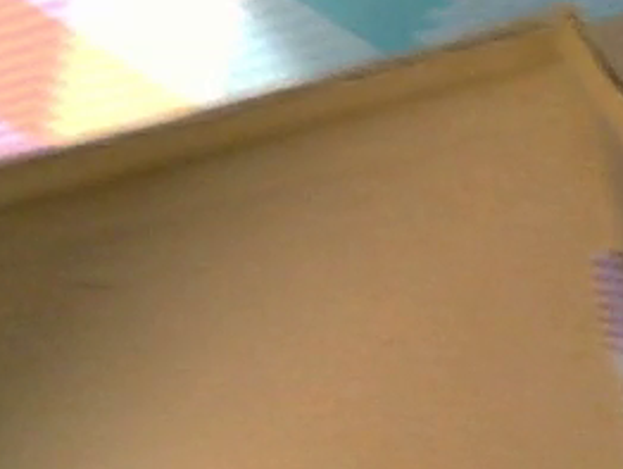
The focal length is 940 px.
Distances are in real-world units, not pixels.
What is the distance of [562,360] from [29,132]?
44.7 centimetres

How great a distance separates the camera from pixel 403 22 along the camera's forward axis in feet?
1.486

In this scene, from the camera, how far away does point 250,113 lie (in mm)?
203

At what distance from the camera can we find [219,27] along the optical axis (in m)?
0.495

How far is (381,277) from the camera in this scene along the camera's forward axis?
0.727 ft

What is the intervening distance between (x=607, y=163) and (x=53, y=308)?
0.450 feet

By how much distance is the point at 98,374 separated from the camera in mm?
238

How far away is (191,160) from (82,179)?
26 mm

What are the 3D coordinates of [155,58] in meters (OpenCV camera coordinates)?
(-0.084, -0.094, 0.521)

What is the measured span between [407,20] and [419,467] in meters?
0.274

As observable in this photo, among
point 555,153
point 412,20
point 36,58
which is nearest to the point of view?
point 555,153

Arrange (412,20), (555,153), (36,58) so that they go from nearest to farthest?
(555,153), (412,20), (36,58)

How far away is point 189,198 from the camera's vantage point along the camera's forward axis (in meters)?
0.223

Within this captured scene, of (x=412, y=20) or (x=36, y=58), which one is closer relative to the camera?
(x=412, y=20)

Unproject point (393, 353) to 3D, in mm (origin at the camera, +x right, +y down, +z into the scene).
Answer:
(20, 29, 225)

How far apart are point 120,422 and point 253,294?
0.051 metres

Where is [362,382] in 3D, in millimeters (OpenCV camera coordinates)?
(13, 36, 227)

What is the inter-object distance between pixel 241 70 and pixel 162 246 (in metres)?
0.291

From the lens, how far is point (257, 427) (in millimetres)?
233

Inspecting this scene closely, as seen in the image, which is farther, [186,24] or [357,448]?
[186,24]

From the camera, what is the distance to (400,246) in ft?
0.719

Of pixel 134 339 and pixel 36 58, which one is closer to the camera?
pixel 134 339

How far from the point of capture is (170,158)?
21.9 centimetres
